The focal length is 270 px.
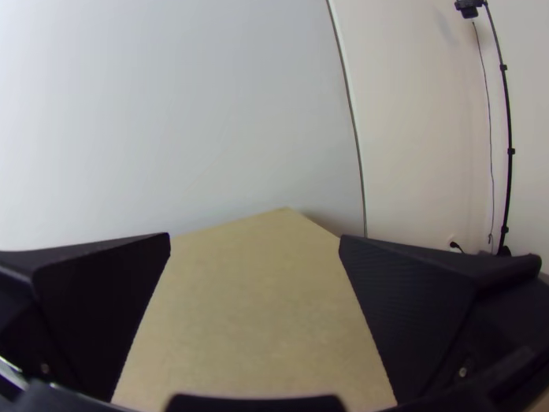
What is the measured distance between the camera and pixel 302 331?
253 mm

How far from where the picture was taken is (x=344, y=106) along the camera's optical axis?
2.178ft

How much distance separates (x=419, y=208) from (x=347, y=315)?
2.547 feet

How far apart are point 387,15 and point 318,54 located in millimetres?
353

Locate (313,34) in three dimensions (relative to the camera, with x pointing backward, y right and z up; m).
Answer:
(-0.581, 0.108, 0.430)

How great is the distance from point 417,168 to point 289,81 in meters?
0.547

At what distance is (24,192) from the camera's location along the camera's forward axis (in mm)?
414

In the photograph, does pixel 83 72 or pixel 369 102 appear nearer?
pixel 83 72

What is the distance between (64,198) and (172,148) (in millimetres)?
276

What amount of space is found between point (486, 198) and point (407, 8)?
1071 mm

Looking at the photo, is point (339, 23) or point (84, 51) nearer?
point (84, 51)

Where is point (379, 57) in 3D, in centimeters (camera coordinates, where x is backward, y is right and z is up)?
(-67.8, 32.4, 43.3)

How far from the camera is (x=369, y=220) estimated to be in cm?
78.9

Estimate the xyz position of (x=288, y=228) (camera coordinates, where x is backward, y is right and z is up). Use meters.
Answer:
(-0.493, 0.026, -0.042)

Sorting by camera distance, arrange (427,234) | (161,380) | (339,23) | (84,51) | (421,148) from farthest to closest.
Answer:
(427,234)
(421,148)
(339,23)
(84,51)
(161,380)

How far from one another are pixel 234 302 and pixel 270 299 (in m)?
0.044

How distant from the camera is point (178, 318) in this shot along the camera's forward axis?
0.292m

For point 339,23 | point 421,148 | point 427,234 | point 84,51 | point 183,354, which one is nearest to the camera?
point 183,354

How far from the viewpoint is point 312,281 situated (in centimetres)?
33.1

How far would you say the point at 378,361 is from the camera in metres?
0.194

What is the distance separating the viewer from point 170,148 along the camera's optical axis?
20.89 inches

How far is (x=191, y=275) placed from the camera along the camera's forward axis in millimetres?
388

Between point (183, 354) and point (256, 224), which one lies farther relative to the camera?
point (256, 224)
